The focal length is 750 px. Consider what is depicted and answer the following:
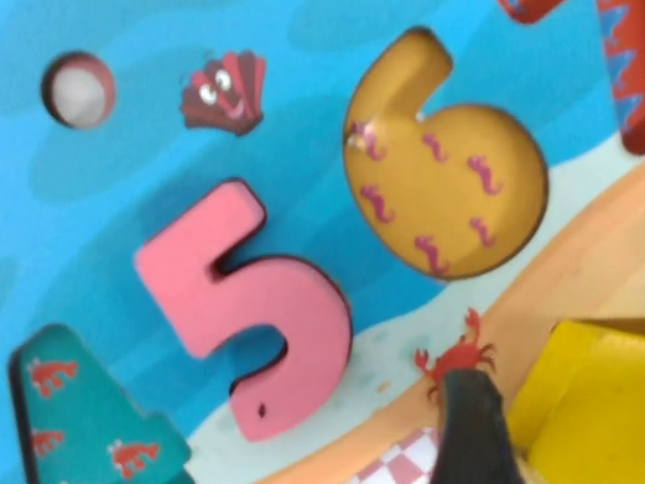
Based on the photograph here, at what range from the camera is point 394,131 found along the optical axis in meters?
0.11

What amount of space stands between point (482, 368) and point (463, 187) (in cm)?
2.7

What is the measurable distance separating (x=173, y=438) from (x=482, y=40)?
0.08 metres

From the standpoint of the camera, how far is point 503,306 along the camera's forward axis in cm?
11.2

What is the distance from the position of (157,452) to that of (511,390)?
0.183 feet

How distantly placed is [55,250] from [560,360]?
0.08m

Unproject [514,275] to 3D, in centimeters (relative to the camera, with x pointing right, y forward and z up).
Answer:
(2.9, 11.1, -0.5)

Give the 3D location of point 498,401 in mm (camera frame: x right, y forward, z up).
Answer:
(23, 100, -21)

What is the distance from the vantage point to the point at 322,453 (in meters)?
0.12

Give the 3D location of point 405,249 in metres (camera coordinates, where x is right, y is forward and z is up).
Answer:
(0.012, 0.113, -0.001)

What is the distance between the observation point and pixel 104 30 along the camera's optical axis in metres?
0.11

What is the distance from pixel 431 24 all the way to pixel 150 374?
6.7 cm

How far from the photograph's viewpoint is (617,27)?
0.352 feet

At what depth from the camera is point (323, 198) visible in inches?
4.39

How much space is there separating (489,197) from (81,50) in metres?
0.06

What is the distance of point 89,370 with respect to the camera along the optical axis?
0.12 meters

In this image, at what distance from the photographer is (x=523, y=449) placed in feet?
0.36

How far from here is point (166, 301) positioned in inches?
4.32
